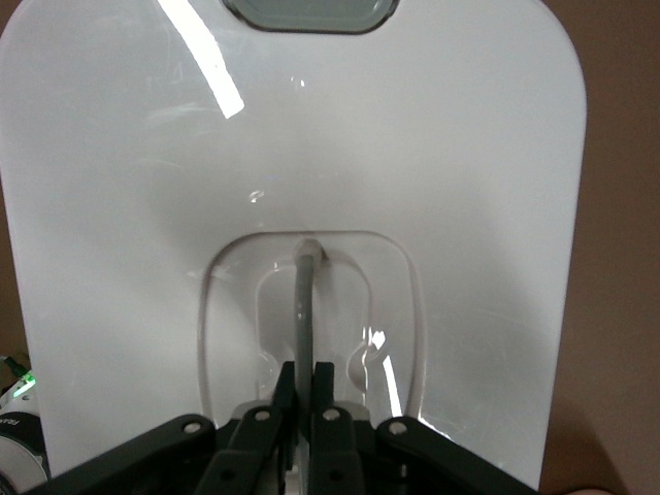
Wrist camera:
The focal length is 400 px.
the spot at (560, 36) distance from the spot at (291, 392) (centimetres) ... 17.2
the spot at (288, 404) range from camera (centimetres) ... 13.0
the spot at (330, 70) z distance from camera (centimetres) ... 15.7
the spot at (495, 45) range from camera (centimetres) ... 15.7
deeper of the spot at (291, 392) and the spot at (91, 349) ... spot at (91, 349)
the spot at (284, 465) depth from viewpoint (centimetres) ... 12.0
the spot at (560, 36) camera distance (centimetres) ... 15.8
